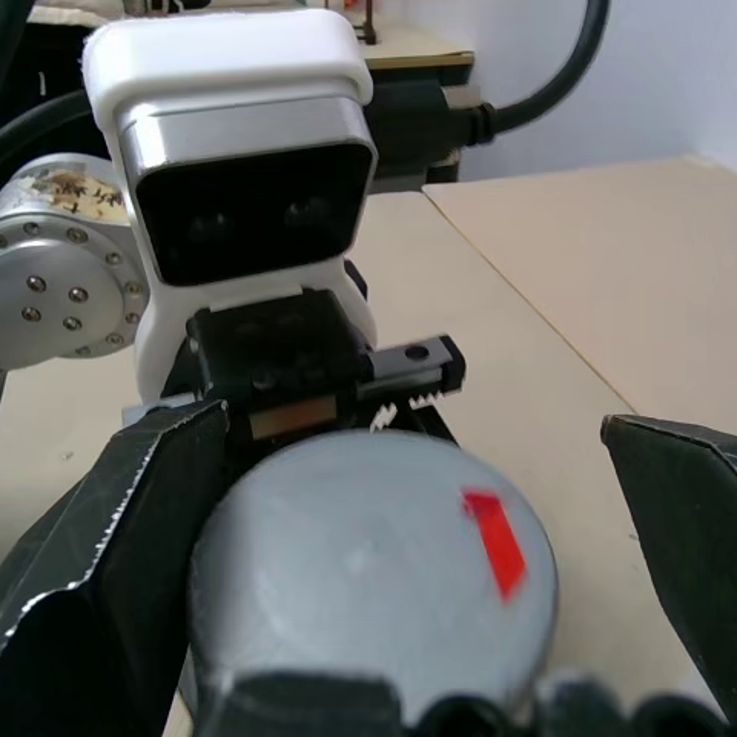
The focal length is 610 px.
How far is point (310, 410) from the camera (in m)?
0.131
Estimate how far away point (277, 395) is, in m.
0.123
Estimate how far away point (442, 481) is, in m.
0.087
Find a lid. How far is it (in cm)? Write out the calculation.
Location: (375, 576)
Edge pixels: (199, 543), (556, 603)
Apparent size = sqrt((556 - 199)^2 + (603 - 543)^2) = 362 px
Real size: about 4.6 cm
Depth = focal length * real size / apparent size = 610 * 4.6 / 362 = 7.8 cm
